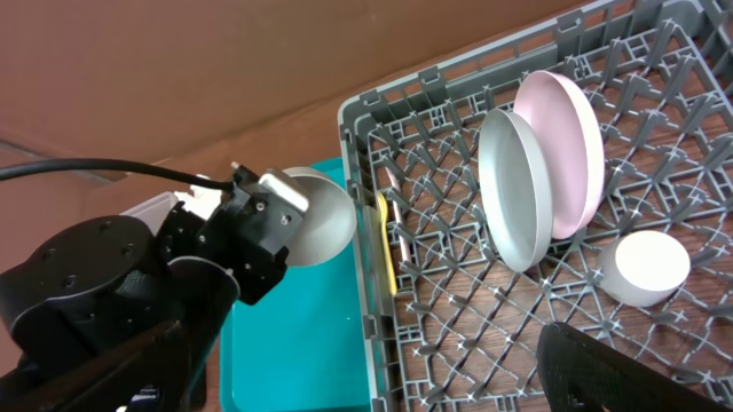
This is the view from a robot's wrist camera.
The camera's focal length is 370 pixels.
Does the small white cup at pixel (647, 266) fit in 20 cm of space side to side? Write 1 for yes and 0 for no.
1
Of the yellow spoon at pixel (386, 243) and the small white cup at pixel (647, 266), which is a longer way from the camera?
yellow spoon
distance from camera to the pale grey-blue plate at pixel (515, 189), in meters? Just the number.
0.435
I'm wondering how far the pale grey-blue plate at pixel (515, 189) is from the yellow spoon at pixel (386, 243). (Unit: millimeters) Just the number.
201
